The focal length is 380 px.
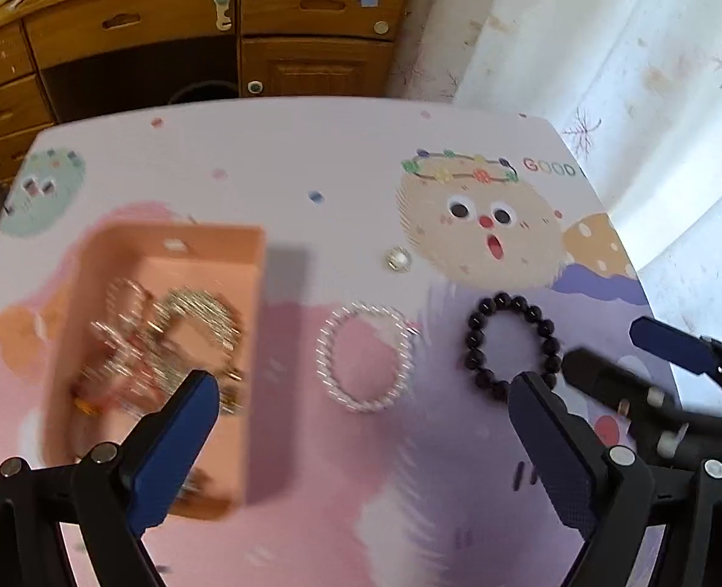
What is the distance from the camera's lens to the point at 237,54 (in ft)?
2.110

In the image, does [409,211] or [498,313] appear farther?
[409,211]

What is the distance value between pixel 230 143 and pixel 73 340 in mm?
227

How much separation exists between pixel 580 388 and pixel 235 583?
0.725 ft

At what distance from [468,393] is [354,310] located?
101 millimetres

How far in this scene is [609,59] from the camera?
30.6 cm

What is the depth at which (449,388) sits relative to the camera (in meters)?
0.254

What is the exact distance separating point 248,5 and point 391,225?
595 mm

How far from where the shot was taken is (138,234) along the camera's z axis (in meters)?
0.228

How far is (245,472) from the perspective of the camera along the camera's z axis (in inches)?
8.16

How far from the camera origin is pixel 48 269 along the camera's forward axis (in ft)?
0.773

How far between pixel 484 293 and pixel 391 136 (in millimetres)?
184

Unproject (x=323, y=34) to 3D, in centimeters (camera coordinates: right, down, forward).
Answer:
(-7.8, -52.9, 64.1)

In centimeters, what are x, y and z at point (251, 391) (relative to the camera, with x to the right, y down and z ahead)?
(-7.0, 6.4, 23.1)

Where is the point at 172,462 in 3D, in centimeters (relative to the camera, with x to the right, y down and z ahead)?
(-4.6, 4.2, 7.8)

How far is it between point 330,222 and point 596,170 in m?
0.336

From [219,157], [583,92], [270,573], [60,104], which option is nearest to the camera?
[270,573]

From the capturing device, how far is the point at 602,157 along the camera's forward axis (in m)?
0.362

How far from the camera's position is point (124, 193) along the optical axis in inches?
11.00

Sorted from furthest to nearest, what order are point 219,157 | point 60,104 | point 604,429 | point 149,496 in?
point 60,104
point 219,157
point 604,429
point 149,496

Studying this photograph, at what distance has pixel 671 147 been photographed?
0.266 m

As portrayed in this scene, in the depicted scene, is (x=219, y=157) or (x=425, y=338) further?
(x=219, y=157)
